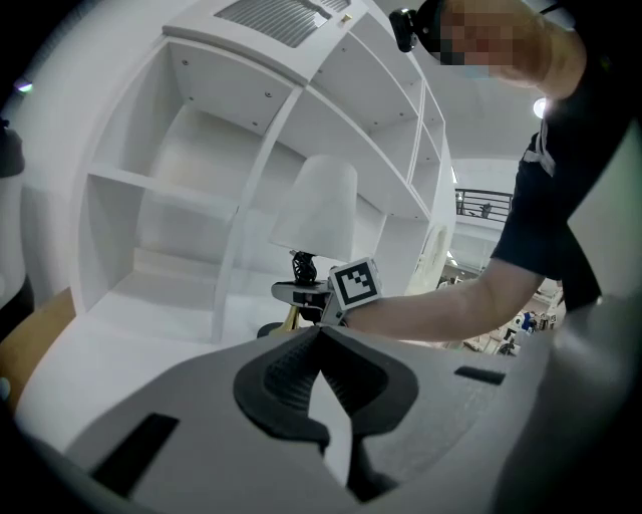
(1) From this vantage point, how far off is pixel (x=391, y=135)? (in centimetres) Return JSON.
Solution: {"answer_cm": 48.2}
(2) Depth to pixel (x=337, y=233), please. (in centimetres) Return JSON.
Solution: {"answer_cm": 22.6}
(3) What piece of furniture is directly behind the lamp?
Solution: shelves
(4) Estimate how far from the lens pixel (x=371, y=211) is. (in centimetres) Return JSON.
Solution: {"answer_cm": 72.4}
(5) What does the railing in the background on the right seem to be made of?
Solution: dark metal
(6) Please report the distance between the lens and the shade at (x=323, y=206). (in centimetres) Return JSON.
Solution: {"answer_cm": 22.1}
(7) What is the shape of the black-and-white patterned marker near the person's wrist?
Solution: square
